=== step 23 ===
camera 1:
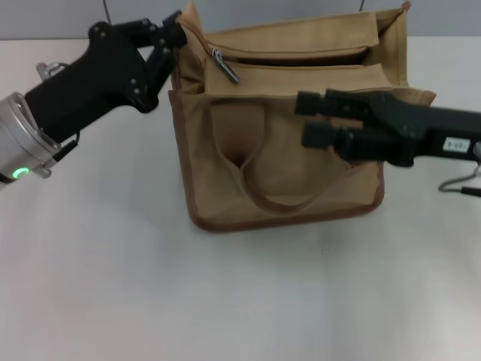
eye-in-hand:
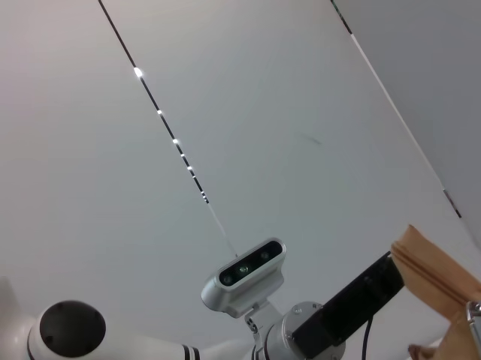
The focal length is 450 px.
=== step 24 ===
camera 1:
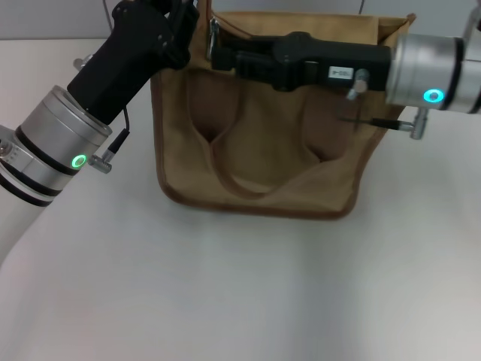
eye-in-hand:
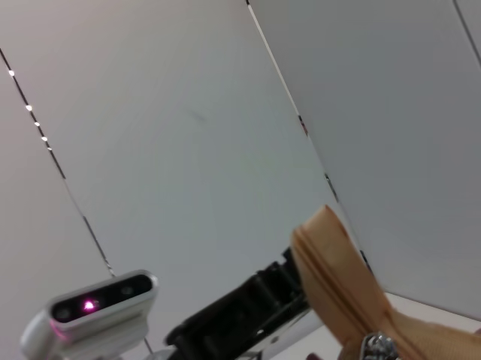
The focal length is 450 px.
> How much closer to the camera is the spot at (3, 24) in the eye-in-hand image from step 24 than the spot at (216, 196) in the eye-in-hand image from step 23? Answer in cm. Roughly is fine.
15 centimeters
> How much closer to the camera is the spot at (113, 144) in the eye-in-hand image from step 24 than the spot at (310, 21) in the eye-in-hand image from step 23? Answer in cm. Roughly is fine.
18 centimeters
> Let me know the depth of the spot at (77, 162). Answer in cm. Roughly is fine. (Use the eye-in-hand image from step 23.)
86 centimeters
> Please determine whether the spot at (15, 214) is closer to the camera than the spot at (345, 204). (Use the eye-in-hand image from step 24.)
yes
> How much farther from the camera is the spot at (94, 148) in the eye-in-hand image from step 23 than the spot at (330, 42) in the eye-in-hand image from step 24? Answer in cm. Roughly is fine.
19 centimeters
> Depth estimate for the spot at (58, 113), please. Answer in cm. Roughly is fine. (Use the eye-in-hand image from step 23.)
87 centimeters
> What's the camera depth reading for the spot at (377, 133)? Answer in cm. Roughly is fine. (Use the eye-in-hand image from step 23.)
90 centimeters
